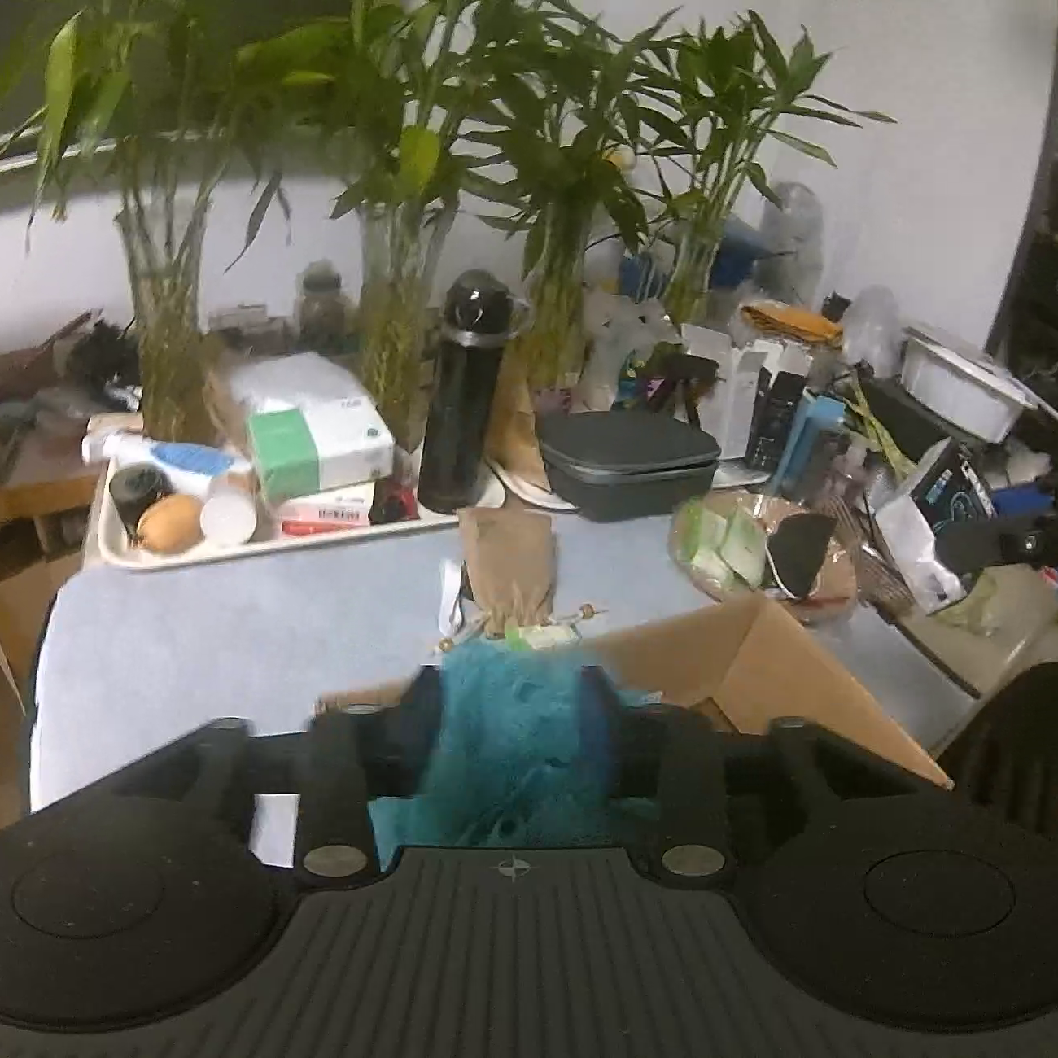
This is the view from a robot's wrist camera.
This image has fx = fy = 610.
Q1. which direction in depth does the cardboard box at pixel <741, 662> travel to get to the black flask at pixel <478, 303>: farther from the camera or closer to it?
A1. Farther

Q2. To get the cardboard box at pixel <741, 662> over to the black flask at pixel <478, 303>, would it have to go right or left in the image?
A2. Left

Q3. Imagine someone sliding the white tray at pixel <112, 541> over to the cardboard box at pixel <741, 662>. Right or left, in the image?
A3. Right

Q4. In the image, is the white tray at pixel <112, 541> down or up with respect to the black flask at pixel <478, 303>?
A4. Down

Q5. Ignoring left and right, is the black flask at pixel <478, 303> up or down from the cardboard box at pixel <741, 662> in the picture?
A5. Up

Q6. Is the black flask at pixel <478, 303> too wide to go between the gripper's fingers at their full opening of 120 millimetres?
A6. No

